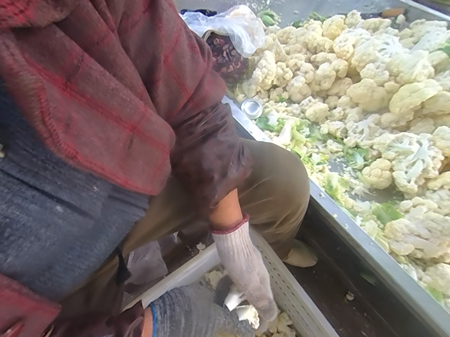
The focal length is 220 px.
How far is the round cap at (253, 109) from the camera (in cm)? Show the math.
Edge pixels: (244, 101), (260, 116)
Real size ≈ 7.0 cm
Size in pixels = √((260 - 244)² + (116 - 101)²) = 22 px
Depth = focal length · real size / size in pixels = 220 · 7.0 / 22 = 70.0 cm
